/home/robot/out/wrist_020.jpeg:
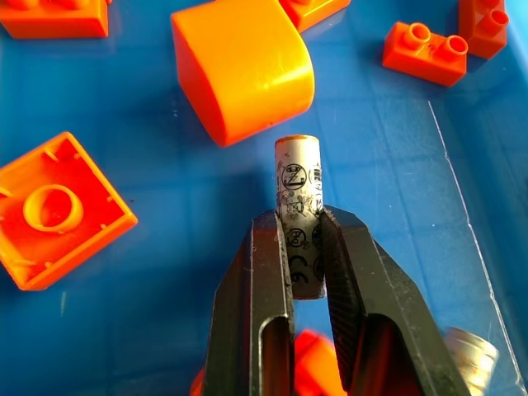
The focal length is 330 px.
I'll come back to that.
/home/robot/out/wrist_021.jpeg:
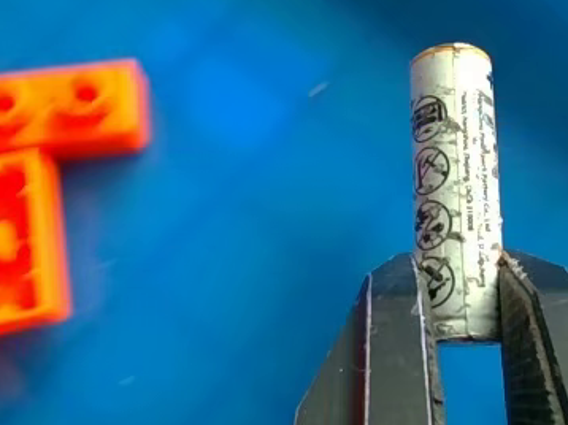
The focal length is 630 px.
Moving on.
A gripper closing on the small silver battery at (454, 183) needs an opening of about 1.4 cm.
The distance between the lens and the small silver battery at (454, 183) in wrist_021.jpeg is 10.0 cm.
